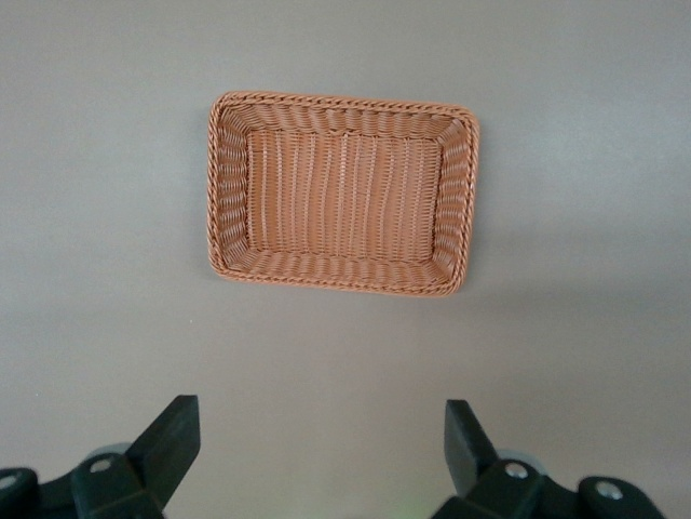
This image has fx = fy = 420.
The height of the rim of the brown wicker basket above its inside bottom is 2 inches.
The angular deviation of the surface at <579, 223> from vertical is 90°.
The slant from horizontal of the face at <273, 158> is 1°.
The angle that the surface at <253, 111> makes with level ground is 65°.
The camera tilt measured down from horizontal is 81°.
